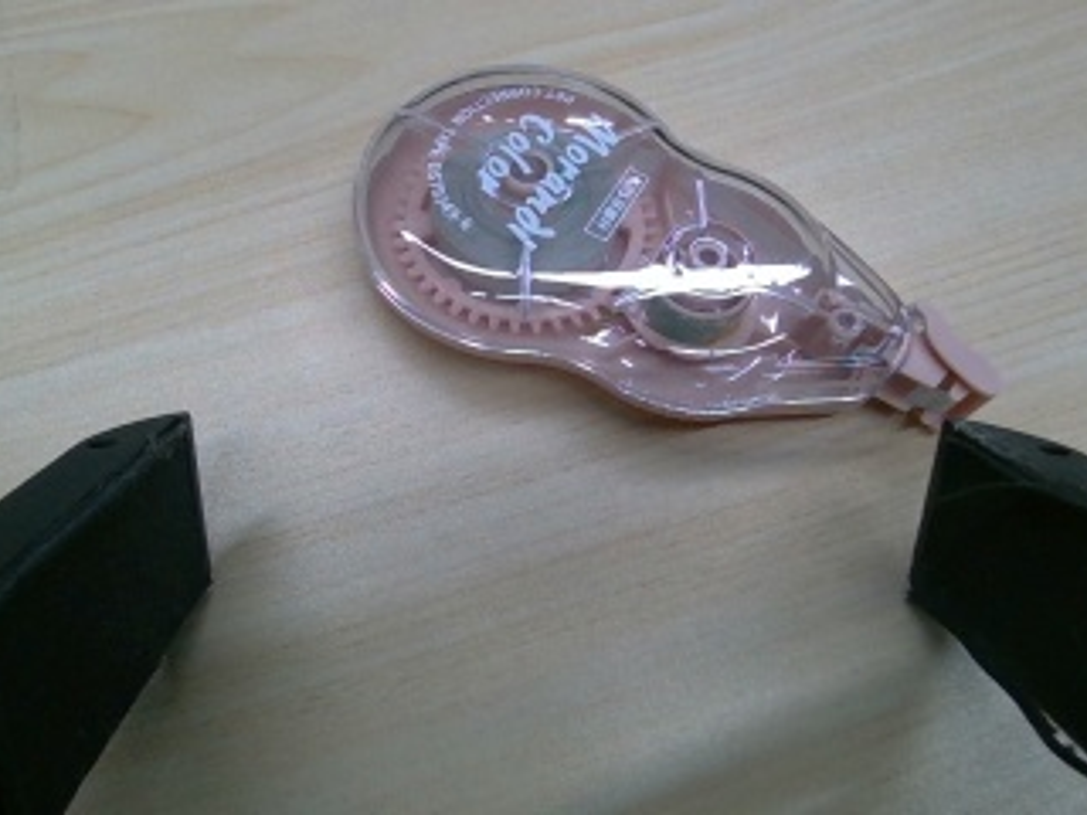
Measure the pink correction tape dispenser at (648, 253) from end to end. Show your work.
Real span ≈ 9.4 cm
Edges: (365, 161), (988, 364)
Span in pixels = sqrt((988 - 365)^2 + (364 - 161)^2) = 655 px
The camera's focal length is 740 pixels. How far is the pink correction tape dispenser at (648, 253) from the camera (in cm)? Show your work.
Depth = focal length * real span / span in pixels = 740 * 9.4 / 655 = 10.6 cm
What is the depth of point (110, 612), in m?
0.07
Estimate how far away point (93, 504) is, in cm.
6.7
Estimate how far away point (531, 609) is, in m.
0.10
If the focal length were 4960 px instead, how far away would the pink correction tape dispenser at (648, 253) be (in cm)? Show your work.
Depth = focal length * real span / span in pixels = 4960 * 9.4 / 655 = 71.2 cm
